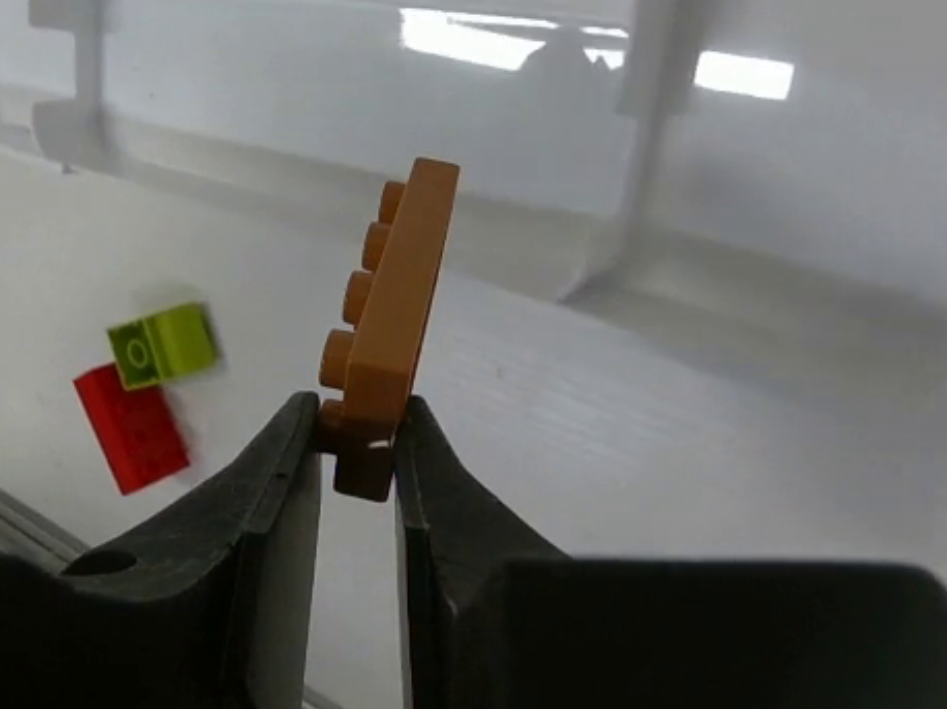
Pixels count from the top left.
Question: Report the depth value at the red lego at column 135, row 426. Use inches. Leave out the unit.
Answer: 15.5

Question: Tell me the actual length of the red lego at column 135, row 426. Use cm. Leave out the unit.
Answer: 6.2

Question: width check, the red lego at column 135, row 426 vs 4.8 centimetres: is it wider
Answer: Nope.

